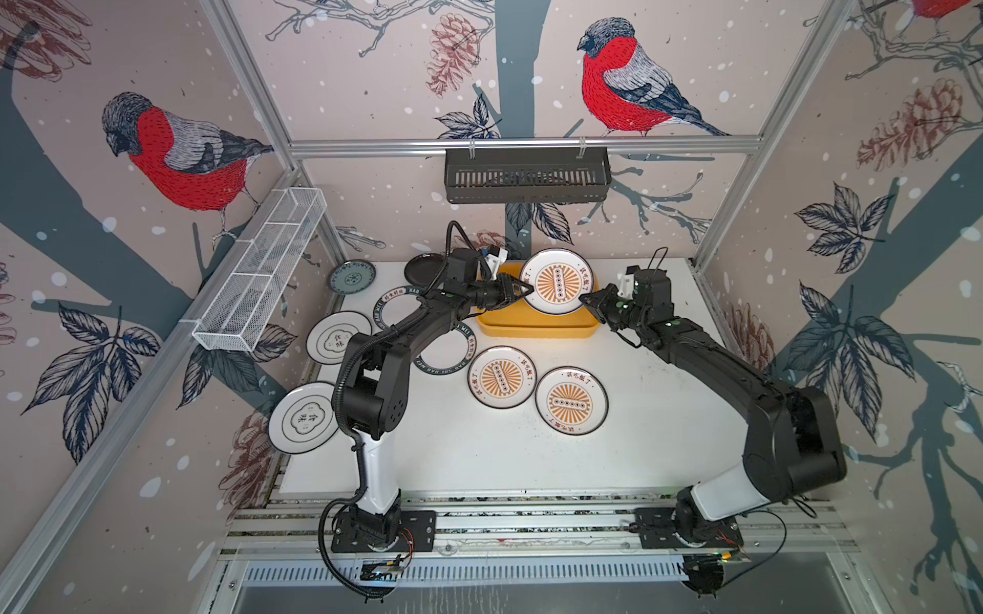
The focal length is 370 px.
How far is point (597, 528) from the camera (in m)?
0.76
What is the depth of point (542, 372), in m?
0.96
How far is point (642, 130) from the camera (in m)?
0.94
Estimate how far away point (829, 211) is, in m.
0.75
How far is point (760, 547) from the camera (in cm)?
72.2
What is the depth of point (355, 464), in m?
0.58
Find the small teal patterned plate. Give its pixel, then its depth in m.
(353, 275), 1.203 m
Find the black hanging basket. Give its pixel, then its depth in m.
(487, 178), 1.075 m
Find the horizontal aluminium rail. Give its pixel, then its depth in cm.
(449, 143), 96.6 cm
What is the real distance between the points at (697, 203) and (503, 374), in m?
0.75
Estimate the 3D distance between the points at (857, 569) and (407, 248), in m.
1.31
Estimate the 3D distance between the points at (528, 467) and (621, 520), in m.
0.22
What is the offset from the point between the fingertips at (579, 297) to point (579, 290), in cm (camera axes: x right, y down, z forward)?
0.0, -1.7, 0.7
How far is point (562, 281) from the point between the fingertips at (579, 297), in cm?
6.0
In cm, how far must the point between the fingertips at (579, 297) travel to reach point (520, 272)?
15.4
